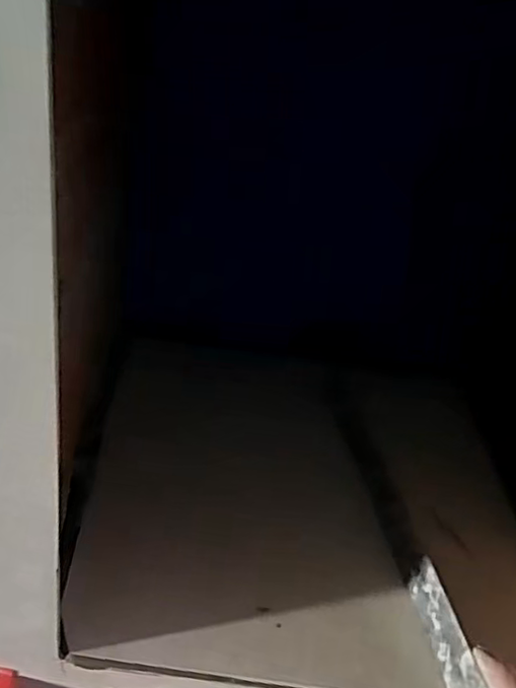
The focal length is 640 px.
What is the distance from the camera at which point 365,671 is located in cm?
31.7

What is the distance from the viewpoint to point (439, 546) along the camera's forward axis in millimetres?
392

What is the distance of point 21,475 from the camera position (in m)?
0.228

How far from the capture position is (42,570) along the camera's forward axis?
0.251 meters

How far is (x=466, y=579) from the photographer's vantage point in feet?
1.238

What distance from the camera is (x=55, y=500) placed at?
0.761 ft

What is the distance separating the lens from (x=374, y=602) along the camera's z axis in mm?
355

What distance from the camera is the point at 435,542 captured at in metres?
0.392
